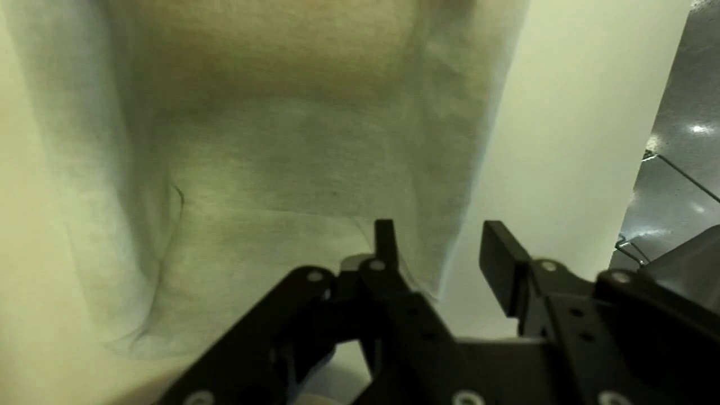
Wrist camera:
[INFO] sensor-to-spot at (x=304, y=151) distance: 24 cm.
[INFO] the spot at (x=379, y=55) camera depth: 22 cm.
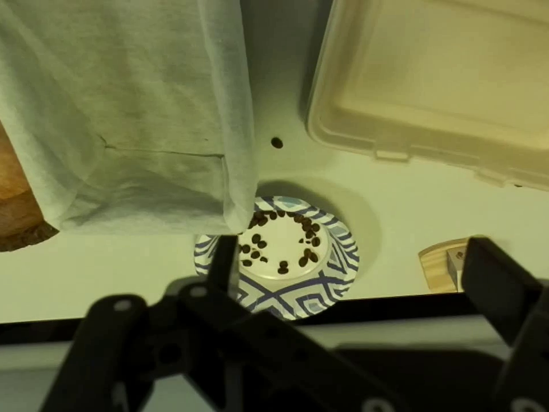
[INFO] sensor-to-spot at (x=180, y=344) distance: 11 cm.
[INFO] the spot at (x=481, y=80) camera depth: 32 cm.
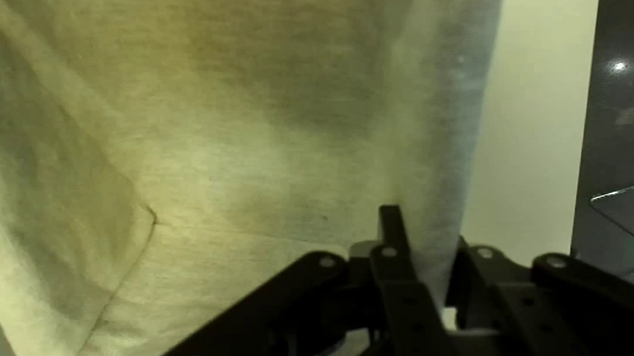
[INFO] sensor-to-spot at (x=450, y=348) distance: 8 cm.
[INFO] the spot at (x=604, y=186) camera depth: 163 cm.
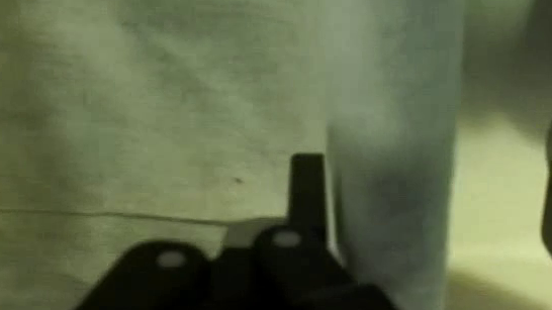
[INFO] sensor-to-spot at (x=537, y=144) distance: 21 cm.
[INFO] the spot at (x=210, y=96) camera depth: 19 cm.
